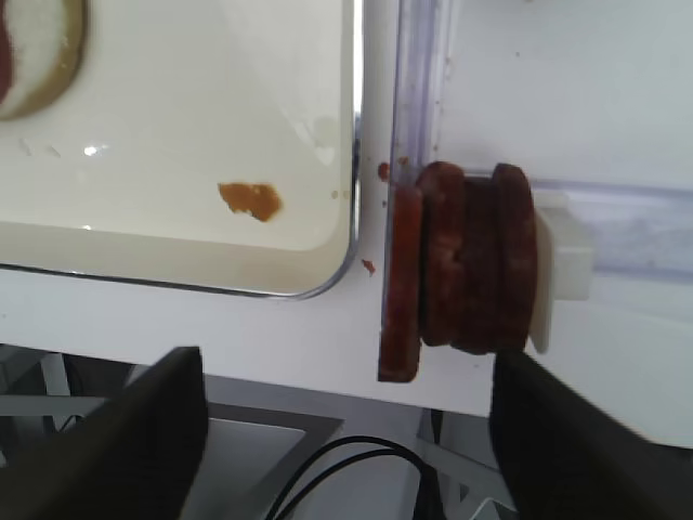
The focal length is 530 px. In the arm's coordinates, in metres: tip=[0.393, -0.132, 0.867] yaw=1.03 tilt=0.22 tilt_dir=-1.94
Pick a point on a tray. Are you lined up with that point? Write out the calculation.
Tray: pixel (193, 96)
Where the gripper would land: (373, 316)
Error right in the picture ≈ -0.082 m
Error up in the picture ≈ 0.047 m
Picture right, in the arm's axes = (cos(yaw), sin(yaw)) = (cos(1.03), sin(1.03)) = (0.515, 0.857)
Picture up, in the arm's axes = (-sin(yaw), cos(yaw)) = (-0.857, 0.515)
Move = error right × picture right + error up × picture up = -0.082 × (0.515, 0.857) + 0.047 × (-0.857, 0.515) = (-0.083, -0.046) m
Target = tip + move = (0.393, -0.132) + (-0.083, -0.046) = (0.310, -0.178) m
Distance to move = √((-0.083)² + (-0.046)²) = 0.095 m
Lined up (within 0.02 m)? 0.095 ≥ 0.02, so no
